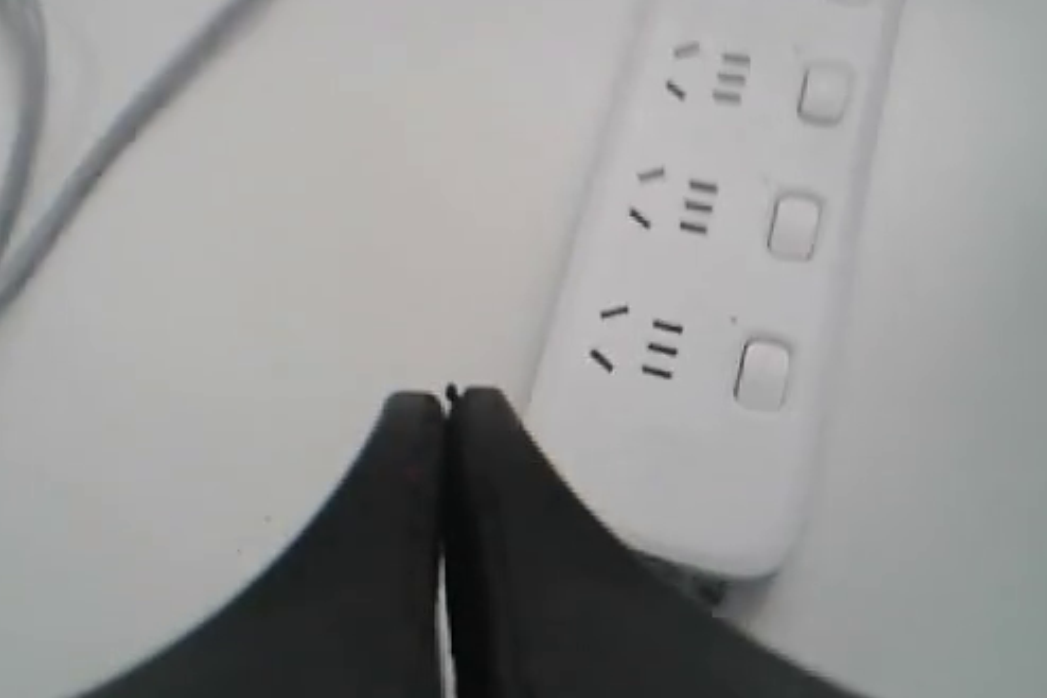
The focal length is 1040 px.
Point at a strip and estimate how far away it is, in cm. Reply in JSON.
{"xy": [759, 175], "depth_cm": 28.8}
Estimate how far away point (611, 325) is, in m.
0.28
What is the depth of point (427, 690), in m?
0.06
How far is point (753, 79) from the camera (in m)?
0.30
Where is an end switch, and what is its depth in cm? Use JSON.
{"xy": [759, 374], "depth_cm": 26.7}
